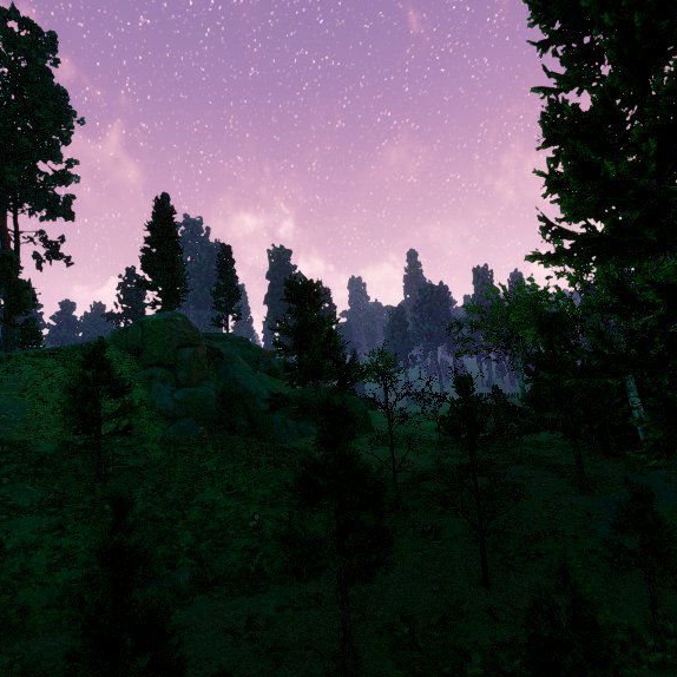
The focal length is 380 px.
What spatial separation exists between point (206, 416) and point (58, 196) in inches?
1409

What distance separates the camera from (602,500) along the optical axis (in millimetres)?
16300

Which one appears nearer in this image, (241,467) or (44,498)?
(44,498)

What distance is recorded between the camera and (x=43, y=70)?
46.4 m

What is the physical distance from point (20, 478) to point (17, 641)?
824 cm

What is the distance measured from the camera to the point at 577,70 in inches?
473

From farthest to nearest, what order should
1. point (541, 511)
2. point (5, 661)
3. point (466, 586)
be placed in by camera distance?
1. point (541, 511)
2. point (466, 586)
3. point (5, 661)

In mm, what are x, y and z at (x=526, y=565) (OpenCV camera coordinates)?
(6655, 8032, 13140)

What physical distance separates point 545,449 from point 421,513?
51.1ft

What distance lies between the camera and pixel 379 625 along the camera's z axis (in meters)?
10.1

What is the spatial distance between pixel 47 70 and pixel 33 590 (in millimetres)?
59243

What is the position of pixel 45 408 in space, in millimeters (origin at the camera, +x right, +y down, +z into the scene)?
(-19966, 4819, 26115)

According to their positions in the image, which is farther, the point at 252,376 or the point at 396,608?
the point at 252,376

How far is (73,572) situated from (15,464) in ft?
26.2

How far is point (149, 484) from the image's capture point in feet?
57.2

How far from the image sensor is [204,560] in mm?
12857

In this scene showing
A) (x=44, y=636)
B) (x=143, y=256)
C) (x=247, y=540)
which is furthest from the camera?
(x=143, y=256)

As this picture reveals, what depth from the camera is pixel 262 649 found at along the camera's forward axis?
901 cm

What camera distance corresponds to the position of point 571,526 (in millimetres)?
14895

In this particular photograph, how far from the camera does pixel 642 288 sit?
44.1 feet

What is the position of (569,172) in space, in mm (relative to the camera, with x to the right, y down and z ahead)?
(6630, -4746, 10742)

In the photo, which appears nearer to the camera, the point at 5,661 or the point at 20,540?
the point at 5,661

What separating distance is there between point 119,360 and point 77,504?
18.7 metres
